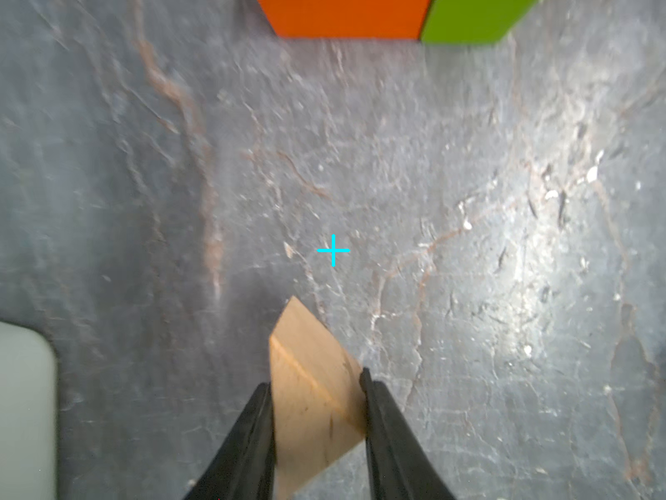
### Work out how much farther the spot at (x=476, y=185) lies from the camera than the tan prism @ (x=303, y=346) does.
about 1.3 in

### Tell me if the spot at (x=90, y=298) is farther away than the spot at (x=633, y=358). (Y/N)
Y

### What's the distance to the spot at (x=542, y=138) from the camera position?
about 4.5 in

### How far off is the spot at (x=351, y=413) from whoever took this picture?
about 3.2 in

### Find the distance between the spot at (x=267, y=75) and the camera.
about 4.8 in

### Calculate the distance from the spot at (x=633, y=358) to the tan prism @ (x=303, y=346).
about 5.5 in

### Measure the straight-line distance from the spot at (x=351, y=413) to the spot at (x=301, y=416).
about 0.6 in

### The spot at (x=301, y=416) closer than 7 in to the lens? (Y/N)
Y

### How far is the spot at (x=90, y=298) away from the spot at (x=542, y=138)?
about 9.1 in

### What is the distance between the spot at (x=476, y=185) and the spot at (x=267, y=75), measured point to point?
about 4.0 in

